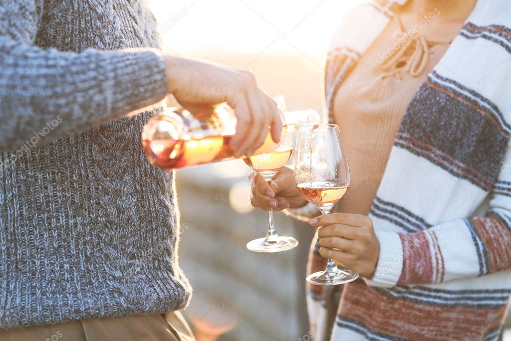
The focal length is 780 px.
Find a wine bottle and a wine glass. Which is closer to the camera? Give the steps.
Wine bottle: pixel (205, 134), depth: about 93.0 cm
Wine glass: pixel (323, 184), depth: about 114.0 cm
Comparison: 93.0 < 114.0
Closer: wine bottle
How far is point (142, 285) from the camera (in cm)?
101.8
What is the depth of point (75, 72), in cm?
84.3
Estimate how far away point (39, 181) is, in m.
0.973
